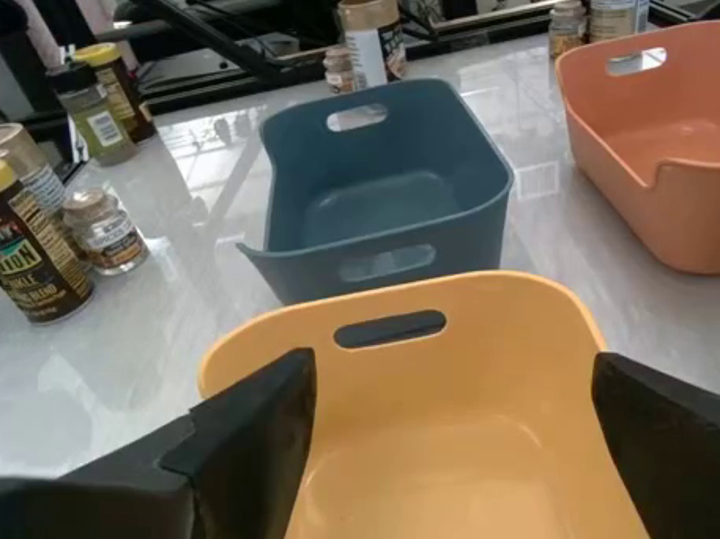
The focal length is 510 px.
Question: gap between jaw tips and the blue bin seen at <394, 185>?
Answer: 33 cm

